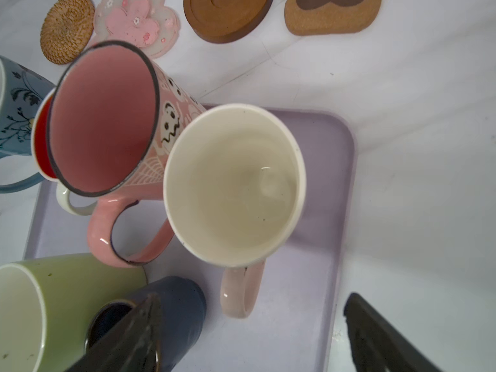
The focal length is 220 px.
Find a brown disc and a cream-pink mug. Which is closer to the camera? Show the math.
Brown disc: pixel (69, 20), depth ~ 32.8 cm
Cream-pink mug: pixel (92, 160), depth ~ 14.9 cm
Depths: 14.9 < 32.8
Answer: cream-pink mug
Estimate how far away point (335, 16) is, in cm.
20.9
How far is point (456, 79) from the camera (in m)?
0.179
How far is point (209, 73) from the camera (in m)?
0.249
